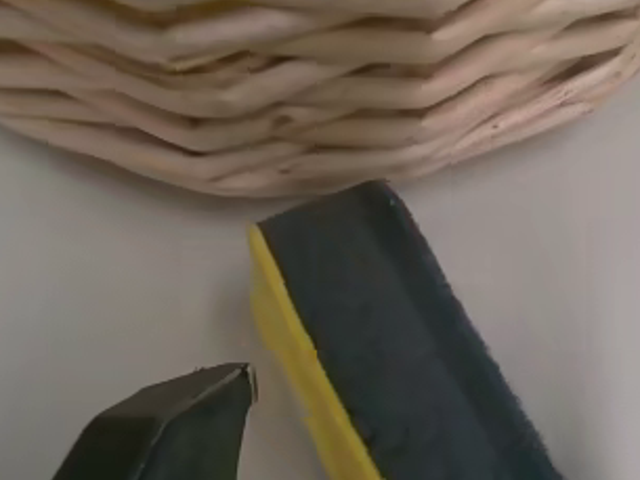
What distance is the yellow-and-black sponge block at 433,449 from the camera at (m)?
0.111 m
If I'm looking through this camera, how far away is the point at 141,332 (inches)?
5.9 in
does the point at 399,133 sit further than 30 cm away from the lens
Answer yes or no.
No
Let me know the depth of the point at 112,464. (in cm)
7.0 cm
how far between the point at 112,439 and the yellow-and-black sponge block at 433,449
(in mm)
52 mm
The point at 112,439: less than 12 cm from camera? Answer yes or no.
Yes
